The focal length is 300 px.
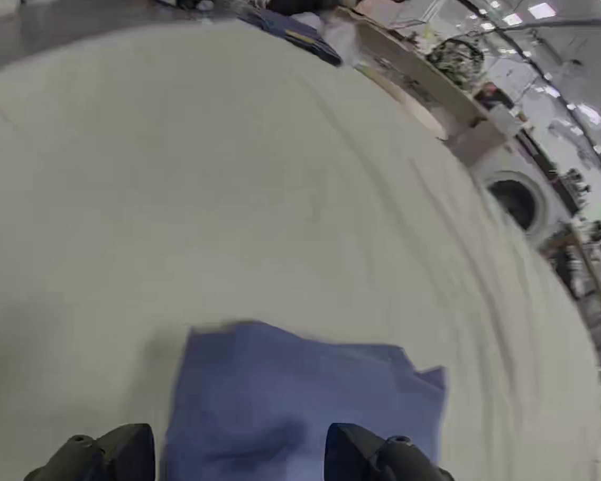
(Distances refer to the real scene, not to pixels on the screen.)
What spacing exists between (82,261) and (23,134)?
19.0cm

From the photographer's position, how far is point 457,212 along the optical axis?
20.70 inches

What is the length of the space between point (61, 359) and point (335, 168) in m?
0.360

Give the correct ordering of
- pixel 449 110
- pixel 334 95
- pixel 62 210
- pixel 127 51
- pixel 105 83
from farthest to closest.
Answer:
pixel 449 110 → pixel 334 95 → pixel 127 51 → pixel 105 83 → pixel 62 210

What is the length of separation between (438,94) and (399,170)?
1353mm

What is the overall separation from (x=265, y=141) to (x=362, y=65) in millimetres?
1509

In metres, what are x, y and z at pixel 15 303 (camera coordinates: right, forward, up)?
(-0.192, 0.137, -0.035)

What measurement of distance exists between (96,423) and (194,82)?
1.401 ft

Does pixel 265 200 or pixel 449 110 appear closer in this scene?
pixel 265 200

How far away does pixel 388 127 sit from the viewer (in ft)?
1.965

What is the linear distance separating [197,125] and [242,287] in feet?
0.687

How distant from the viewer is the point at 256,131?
36.4 centimetres

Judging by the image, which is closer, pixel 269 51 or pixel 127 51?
pixel 127 51

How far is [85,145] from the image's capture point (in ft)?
0.792

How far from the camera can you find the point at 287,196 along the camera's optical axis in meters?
0.314

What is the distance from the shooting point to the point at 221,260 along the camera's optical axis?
236 mm

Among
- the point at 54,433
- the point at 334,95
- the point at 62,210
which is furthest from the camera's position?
the point at 334,95

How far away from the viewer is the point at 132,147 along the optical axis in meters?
0.264

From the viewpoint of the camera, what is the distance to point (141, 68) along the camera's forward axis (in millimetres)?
361

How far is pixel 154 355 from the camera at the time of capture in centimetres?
17.0

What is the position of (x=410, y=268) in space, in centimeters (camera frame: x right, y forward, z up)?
(13.1, 34.6, -2.9)

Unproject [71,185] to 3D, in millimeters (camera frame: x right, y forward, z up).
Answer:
(-195, 210, 58)

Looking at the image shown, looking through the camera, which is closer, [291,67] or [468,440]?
[468,440]
